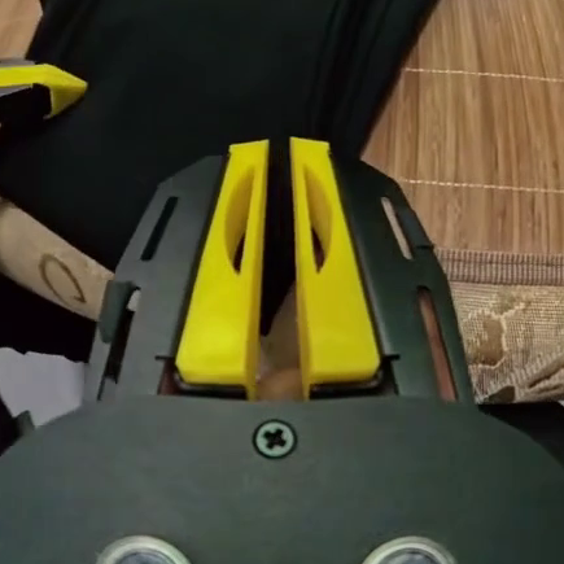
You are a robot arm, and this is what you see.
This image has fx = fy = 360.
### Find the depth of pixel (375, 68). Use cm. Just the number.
16.0

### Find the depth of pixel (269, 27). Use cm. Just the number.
16.6

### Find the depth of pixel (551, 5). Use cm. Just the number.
14.8

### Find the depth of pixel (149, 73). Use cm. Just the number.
18.0

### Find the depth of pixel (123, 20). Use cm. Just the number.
18.1

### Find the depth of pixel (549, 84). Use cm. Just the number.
15.3

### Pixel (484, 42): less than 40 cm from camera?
Yes

